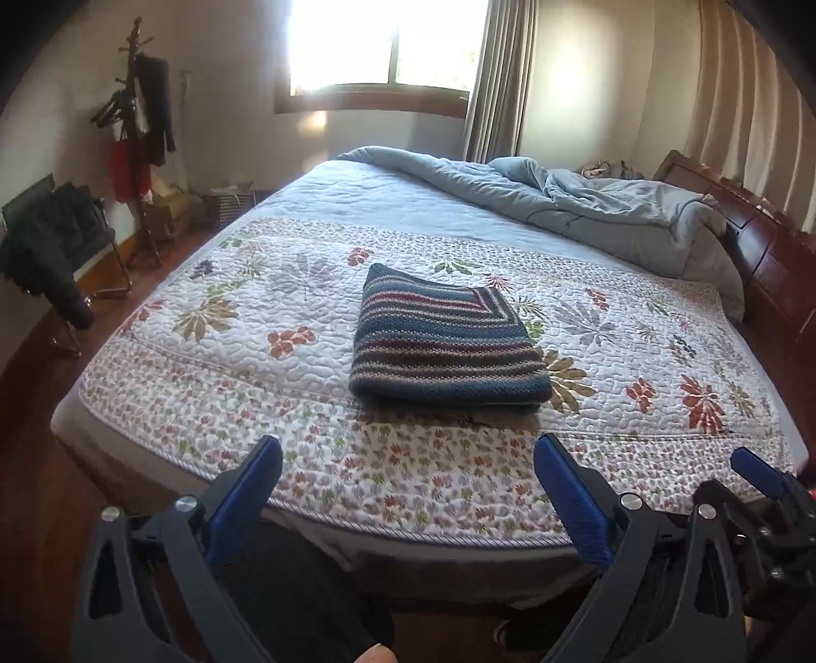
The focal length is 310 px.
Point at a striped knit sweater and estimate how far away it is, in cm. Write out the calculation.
Location: (429, 341)
Endpoints: (357, 329), (535, 352)
Span in the image = sqrt((535 - 357)^2 + (352 - 329)^2) = 179 px
Actual span: about 24.1 cm
Distance = focal length * actual span / span in the image = 310 * 24.1 / 179 = 41.7 cm
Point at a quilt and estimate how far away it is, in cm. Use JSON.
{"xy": [239, 348], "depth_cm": 43.0}
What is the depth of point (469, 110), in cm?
155.0
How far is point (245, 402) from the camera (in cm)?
37.4
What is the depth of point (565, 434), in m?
0.379
